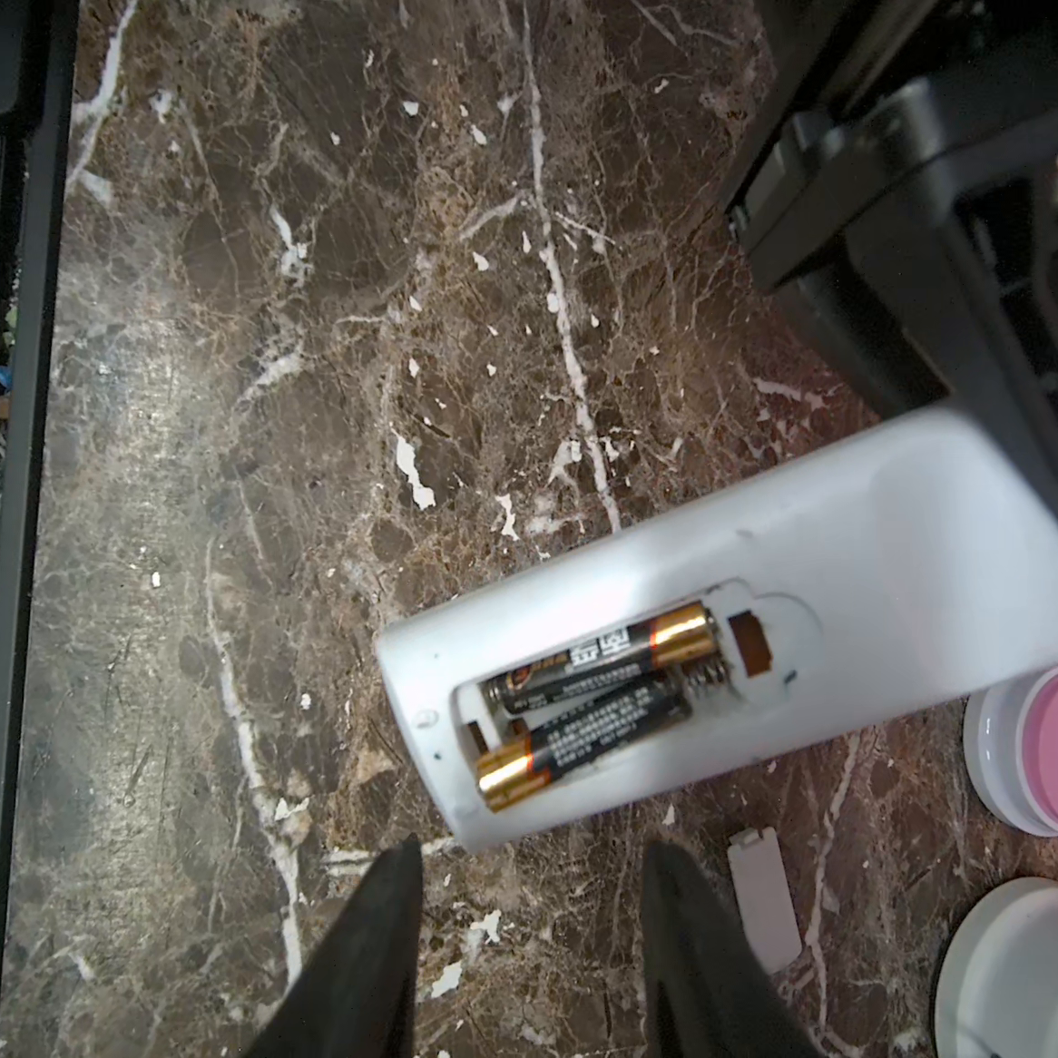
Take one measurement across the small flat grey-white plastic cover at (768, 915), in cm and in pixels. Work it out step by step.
Real size ~ 6.5 cm
Endpoints: (748, 829), (781, 971)
Size in pixels = sqrt((781 - 748)**2 + (971 - 829)**2) = 146 px
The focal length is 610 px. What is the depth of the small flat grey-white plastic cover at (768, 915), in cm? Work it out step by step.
Depth = focal length * real size / size in pixels = 610 * 6.5 / 146 = 27.2 cm
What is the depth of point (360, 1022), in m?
0.062
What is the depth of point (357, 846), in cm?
24.4
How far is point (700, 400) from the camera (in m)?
0.290
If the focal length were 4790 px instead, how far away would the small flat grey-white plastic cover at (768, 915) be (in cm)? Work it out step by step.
Depth = focal length * real size / size in pixels = 4790 * 6.5 / 146 = 213.3 cm
